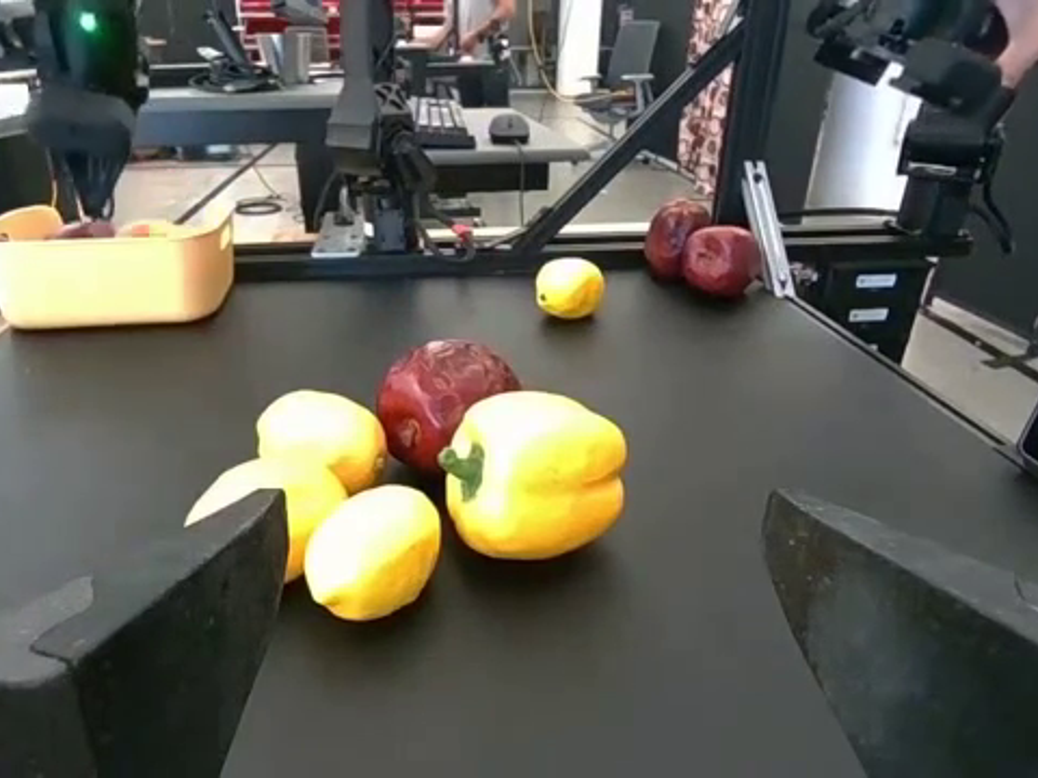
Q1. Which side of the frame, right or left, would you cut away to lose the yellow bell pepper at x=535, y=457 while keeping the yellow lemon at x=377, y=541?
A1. right

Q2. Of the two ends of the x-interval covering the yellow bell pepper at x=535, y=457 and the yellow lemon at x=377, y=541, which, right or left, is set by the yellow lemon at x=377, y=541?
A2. left

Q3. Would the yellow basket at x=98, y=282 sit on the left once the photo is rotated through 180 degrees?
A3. no

